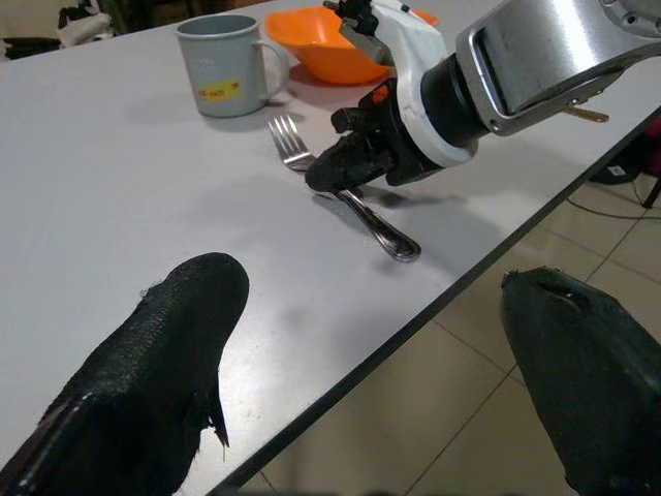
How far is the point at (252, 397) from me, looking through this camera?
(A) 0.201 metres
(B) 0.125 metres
A
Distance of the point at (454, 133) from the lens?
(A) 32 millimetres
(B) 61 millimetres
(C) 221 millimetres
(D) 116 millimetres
C
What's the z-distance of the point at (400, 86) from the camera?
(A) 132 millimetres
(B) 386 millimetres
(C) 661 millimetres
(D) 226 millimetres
D
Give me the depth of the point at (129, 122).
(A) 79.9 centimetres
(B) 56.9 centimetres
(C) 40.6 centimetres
C
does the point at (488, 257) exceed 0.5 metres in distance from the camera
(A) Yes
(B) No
B
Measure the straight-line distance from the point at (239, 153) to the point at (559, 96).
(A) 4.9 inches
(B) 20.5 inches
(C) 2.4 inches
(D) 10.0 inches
D
